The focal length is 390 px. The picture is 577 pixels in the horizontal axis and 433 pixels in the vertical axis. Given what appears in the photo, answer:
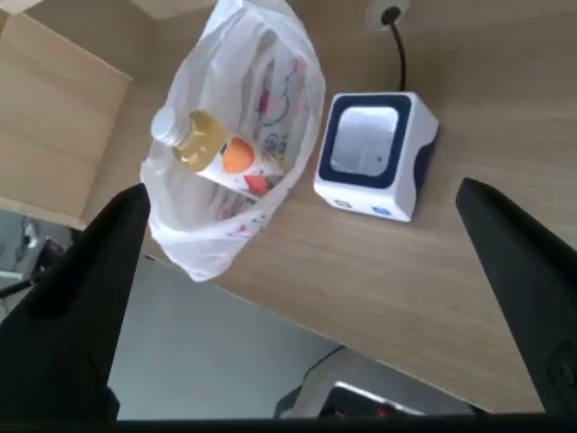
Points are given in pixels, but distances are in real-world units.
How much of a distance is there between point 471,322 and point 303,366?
974 mm

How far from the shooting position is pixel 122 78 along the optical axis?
0.832m

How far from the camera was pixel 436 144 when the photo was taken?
0.414 m

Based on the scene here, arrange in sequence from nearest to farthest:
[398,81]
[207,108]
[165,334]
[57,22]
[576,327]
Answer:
[576,327] → [398,81] → [207,108] → [57,22] → [165,334]

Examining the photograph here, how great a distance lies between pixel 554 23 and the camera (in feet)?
1.277

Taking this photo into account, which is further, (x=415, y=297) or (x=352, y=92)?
(x=352, y=92)

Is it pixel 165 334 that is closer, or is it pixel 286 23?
pixel 286 23

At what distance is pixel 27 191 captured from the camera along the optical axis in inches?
28.91

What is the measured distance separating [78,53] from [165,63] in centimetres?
16.7

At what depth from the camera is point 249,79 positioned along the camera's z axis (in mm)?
589

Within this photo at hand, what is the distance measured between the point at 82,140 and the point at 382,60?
626 mm

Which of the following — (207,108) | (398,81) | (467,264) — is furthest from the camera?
(207,108)

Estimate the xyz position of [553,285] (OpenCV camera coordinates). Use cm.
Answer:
(5.3, 1.4, 8.1)

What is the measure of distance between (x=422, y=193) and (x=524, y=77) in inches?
5.70

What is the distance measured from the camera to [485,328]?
0.339 m

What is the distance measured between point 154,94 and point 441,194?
0.621m

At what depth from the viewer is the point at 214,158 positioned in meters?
0.418

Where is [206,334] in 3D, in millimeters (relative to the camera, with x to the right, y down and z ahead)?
(-319, 459, 1510)

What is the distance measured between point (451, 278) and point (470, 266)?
0.78 inches

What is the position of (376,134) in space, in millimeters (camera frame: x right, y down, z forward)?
(86, -80, 385)

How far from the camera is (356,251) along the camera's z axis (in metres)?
0.428

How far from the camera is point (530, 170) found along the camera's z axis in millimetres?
358
